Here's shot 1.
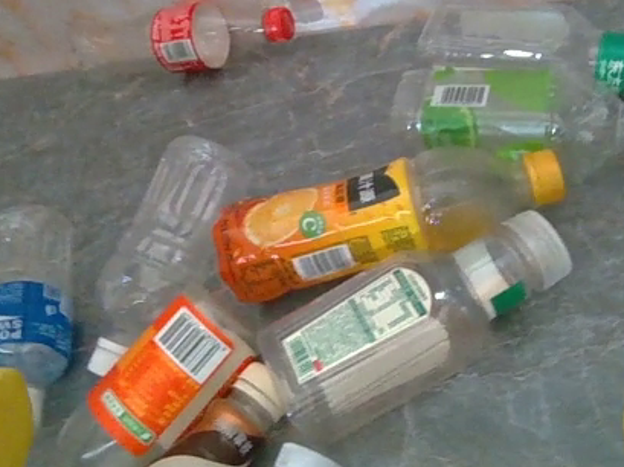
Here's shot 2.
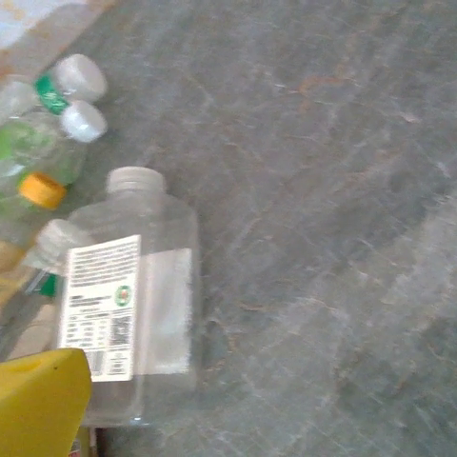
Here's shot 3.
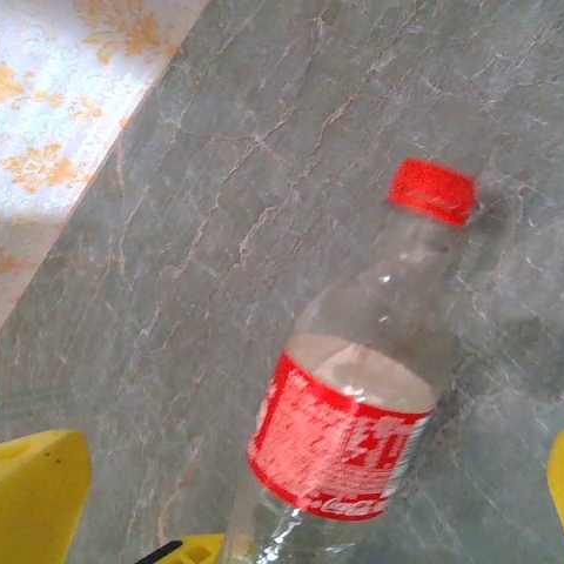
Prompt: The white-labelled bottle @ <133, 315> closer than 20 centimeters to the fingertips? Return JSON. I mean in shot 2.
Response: {"answer": true}

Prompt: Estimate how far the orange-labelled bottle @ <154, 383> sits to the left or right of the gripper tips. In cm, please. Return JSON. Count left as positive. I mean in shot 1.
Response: {"left_cm": 9.1}

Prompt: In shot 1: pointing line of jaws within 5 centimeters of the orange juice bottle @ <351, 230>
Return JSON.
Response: {"answer": false}

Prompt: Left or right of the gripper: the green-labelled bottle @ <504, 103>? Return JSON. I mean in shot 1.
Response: {"answer": "right"}

